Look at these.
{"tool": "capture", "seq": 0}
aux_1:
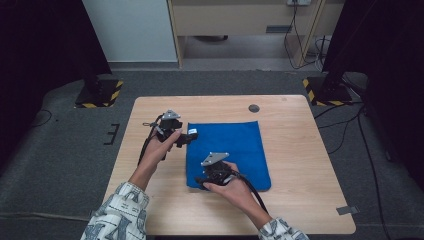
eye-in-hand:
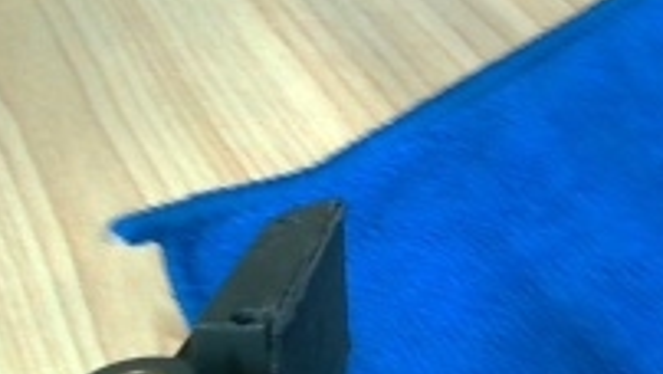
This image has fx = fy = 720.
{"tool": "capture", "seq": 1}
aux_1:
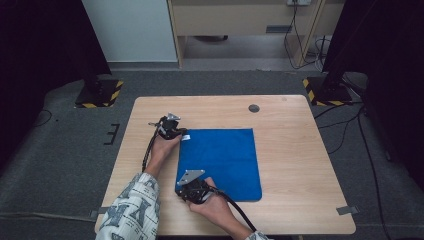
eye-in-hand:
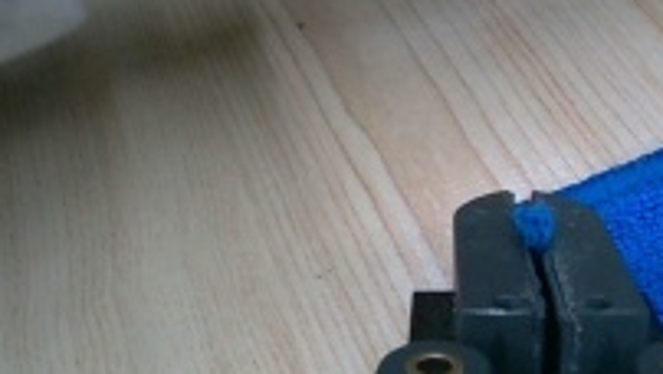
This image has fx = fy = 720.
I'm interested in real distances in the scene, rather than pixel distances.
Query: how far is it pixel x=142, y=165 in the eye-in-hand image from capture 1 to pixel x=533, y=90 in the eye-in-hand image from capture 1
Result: Somewhere around 8.4 cm.
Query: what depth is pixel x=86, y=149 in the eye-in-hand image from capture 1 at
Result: About 16.6 cm.
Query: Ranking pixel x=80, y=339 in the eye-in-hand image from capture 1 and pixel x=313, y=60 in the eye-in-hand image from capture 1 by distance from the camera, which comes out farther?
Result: That would be pixel x=313, y=60 in the eye-in-hand image from capture 1.
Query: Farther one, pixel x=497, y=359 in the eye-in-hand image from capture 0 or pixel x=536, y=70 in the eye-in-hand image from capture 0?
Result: That would be pixel x=536, y=70 in the eye-in-hand image from capture 0.
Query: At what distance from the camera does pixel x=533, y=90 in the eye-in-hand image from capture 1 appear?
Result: 14.5 cm from the camera.
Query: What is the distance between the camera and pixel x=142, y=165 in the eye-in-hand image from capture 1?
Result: Pixel x=142, y=165 in the eye-in-hand image from capture 1 sits about 16.0 cm away.
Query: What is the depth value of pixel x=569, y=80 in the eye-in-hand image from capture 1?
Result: Roughly 14.5 cm from the viewpoint.
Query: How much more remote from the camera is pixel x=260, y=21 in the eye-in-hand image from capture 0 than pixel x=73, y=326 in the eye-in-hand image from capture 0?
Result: Looks like 3.7 cm.
